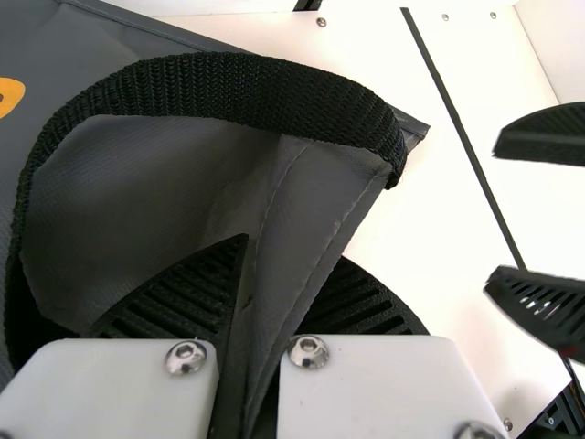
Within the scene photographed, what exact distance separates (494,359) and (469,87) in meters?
0.404

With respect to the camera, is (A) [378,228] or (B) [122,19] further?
(A) [378,228]

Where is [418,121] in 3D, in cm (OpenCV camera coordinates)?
(17.3, -12.8, 48.9)

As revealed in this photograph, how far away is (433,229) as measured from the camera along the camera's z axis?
18.02 inches

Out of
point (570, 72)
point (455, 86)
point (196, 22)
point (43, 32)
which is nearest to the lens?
point (43, 32)

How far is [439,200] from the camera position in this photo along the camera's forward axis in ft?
1.555

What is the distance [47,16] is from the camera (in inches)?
12.48

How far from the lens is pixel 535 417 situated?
17.57 inches

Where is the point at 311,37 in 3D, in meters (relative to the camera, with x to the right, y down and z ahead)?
(0.024, -0.227, 0.455)

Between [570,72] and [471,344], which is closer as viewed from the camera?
[471,344]

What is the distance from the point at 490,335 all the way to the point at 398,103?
0.327 m

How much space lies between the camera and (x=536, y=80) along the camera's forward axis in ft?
2.139

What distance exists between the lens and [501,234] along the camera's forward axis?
1.660 ft

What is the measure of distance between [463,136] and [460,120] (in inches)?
1.07

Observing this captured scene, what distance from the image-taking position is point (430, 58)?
54.1 cm

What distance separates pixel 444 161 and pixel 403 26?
21.9 cm

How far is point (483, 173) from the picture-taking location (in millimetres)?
523

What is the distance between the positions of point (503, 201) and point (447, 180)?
0.109 metres

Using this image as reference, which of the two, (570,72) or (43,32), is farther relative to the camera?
(570,72)

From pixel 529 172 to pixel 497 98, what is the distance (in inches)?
5.23

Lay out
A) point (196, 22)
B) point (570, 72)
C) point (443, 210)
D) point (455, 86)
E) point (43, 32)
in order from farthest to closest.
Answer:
1. point (570, 72)
2. point (455, 86)
3. point (443, 210)
4. point (196, 22)
5. point (43, 32)

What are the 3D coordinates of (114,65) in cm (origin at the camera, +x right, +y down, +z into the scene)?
(-16.4, -13.7, 32.6)

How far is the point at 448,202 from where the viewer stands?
0.480 meters
